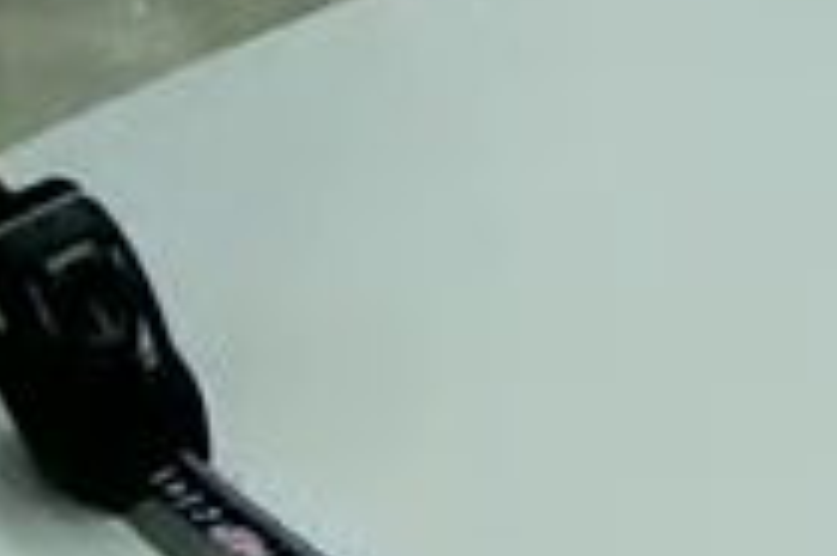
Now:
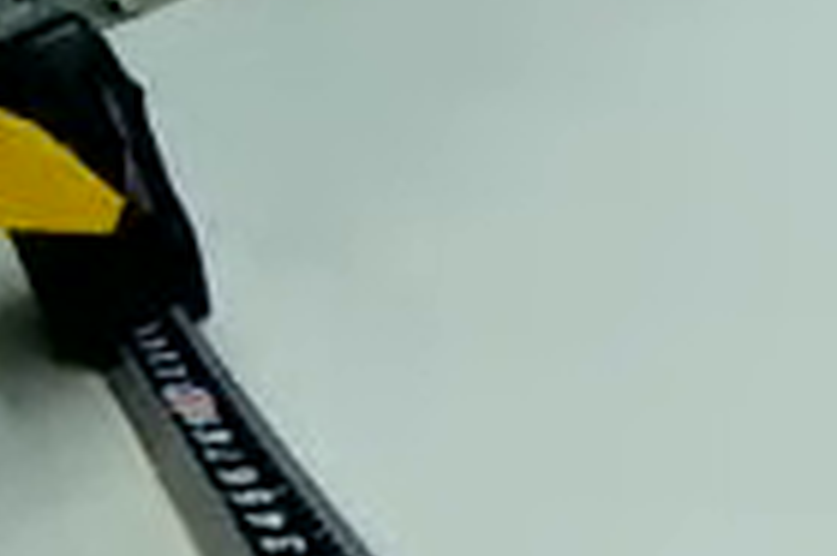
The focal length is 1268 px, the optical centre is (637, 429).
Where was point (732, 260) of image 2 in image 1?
[682, 386]
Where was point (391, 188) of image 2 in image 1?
[343, 327]
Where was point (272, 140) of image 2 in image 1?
[200, 280]
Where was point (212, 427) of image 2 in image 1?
out of view
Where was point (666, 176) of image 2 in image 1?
[600, 311]
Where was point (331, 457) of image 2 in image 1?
out of view
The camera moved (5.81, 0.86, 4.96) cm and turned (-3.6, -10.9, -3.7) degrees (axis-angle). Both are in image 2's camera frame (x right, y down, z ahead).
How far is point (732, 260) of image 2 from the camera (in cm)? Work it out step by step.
In image 1: (682, 386)
Lens distortion: small
Corrected for the turn = (682, 386) rotated by (3.6, 10.9, 3.7) degrees = (934, 315)
Parallax in x = 934 - 732 = 202 px
Pixels from centre = 934 - 637 = 297 px
Depth = (focal length * move right - pixels from centre * move ahead) / parallax = (1268 * 5.81 - 297 * 4.96) / 202 = (7367.08 - 1473.12) / 202 = 5893.96 / 202 = 29.2 cm
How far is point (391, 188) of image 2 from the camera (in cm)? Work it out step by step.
In image 1: (343, 327)
Lens distortion: small
Corrected for the turn = (343, 327) rotated by (3.6, 10.9, 3.7) degrees = (598, 239)
Parallax in x = 598 - 391 = 207 px
Pixels from centre = 598 - 637 = -39 px
Depth = (focal length * move right - pixels from centre * move ahead) / parallax = (1268 * 5.81 - (-39) * 4.96) / 207 = (7367.08 - (-193.44)) / 207 = 7560.52 / 207 = 36.5 cm
